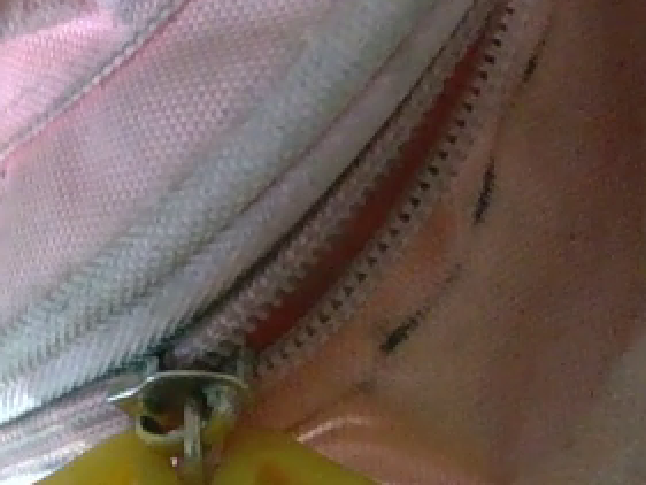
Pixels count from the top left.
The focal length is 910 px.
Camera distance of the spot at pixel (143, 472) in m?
0.081

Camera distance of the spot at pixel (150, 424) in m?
0.085

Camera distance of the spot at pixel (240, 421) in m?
0.090

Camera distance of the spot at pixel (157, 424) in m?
0.085

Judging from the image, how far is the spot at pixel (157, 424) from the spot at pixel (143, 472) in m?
0.005

